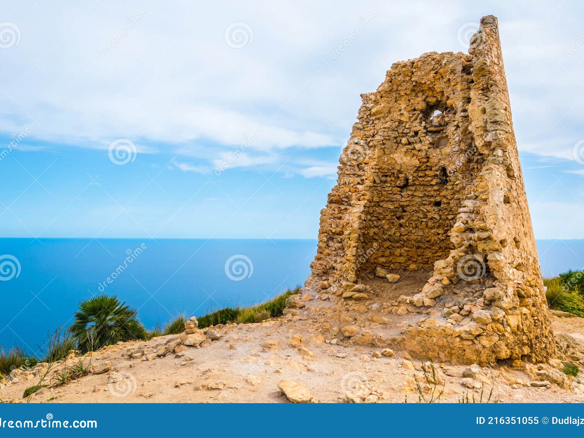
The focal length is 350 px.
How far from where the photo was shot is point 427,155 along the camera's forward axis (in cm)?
730

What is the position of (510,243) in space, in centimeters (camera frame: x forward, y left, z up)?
(543, -338, -39)

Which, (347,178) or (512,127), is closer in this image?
(512,127)

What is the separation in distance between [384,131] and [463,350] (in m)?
4.66

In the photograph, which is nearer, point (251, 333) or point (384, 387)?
point (384, 387)

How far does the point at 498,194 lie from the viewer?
5.53 m

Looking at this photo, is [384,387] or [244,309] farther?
[244,309]

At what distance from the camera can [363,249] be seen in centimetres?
744

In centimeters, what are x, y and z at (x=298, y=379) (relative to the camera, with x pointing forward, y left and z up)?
(421, -7, -191)

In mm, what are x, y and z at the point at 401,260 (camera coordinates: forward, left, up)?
(7571, -2351, -883)

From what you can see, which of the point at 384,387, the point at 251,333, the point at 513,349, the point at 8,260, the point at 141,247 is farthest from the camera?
the point at 141,247

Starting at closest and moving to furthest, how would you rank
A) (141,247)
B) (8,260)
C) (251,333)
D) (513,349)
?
(513,349), (251,333), (8,260), (141,247)

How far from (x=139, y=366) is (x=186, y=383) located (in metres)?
1.55

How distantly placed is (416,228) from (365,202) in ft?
3.91

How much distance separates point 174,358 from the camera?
5421mm

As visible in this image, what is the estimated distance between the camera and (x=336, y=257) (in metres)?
7.76

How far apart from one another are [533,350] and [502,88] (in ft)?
14.9

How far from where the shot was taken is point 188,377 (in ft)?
14.0

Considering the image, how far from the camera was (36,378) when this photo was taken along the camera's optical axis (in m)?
5.61

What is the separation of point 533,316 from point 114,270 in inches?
358

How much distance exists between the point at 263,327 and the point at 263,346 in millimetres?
1358

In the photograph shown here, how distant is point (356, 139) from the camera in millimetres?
7913

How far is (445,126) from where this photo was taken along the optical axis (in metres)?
7.24
